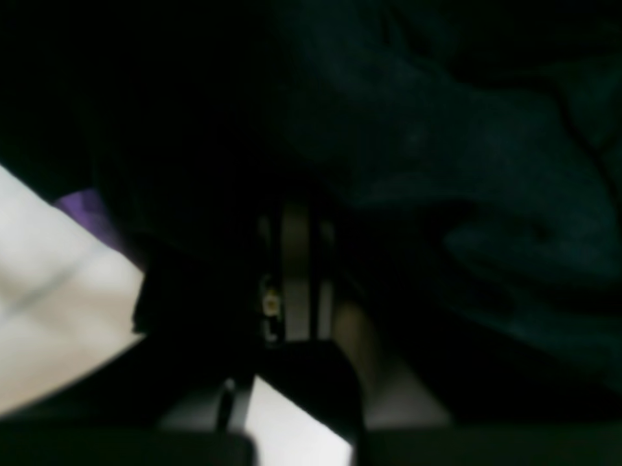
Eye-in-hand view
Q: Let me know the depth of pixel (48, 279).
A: 14.0 cm
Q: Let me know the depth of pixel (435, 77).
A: 9.2 cm
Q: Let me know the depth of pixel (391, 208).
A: 10.0 cm
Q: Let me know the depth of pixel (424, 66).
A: 9.3 cm
